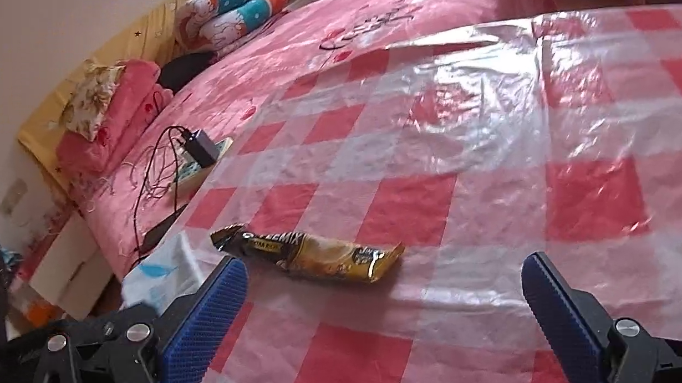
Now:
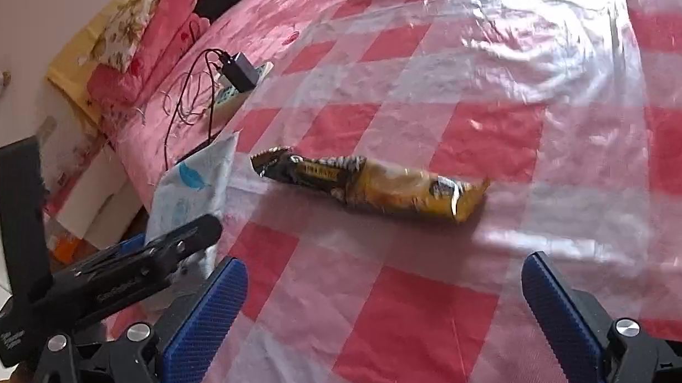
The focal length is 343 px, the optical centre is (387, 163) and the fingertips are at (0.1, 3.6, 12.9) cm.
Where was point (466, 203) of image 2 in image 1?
[378, 267]
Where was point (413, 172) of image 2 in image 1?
[341, 244]
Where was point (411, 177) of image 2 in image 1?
[338, 248]
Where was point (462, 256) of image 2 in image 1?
[383, 310]
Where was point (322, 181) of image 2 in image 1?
[269, 254]
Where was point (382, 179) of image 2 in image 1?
[316, 251]
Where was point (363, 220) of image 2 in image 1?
[303, 285]
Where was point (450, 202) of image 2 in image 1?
[368, 268]
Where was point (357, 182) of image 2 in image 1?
[297, 253]
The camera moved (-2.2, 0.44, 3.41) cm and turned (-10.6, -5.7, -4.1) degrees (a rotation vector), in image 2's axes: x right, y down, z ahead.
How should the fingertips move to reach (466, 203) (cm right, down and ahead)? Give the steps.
Same point in image 1: (378, 267)
Lens distortion: small
With the camera's turn undone = (378, 267) rotated by (10.6, 5.7, 4.1) degrees = (407, 201)
Disparity in x = 407 − 466 = -59 px
Pixels from centre = 407 − 387 = 20 px
Depth = (focal length × move right − pixels from centre × move ahead) / disparity = (343 × (-2.2) − 20 × 3.41) / (-59) = (-754.6 − 68.2) / (-59) = -822.8 / (-59) = 13.9 cm
Right of the camera = (x − centre x) × depth / focal length = (466 − 387) × 13.9 / 343 = 3.2 cm
Down from the camera = (y − centre y) × depth / focal length = (203 − 163) × 13.9 / 343 = 1.6 cm
Offset = (right, down, depth) − fingertips = (3.2, 1.6, 13.9) − (0.1, 3.6, 12.9) = (3.1, -2.0, 1.0) cm
Between the fingers? maybe
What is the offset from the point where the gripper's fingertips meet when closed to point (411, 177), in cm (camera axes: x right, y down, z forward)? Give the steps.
Same point in image 1: (338, 248)
Lens distortion: small
With the camera's turn undone = (338, 248) rotated by (10.6, 5.7, 4.1) degrees = (370, 180)
Disparity in x = 370 − 411 = -41 px
Pixels from centre = 370 − 387 = -17 px
Depth = (focal length × move right − pixels from centre × move ahead) / disparity = (343 × (-2.2) − (-17) × 3.41) / (-41) = (-754.6 − (-57.97)) / (-41) = -696.63 / (-41) = 17.0 cm
Right of the camera = (x − centre x) × depth / focal length = (411 − 387) × 17.0 / 343 = 1.2 cm
Down from the camera = (y − centre y) × depth / focal length = (177 − 163) × 17.0 / 343 = 0.7 cm
Offset = (right, down, depth) − fingertips = (1.2, 0.7, 17.0) − (0.1, 3.6, 12.9) = (1.1, -2.9, 4.1) cm
Between the fingers? no
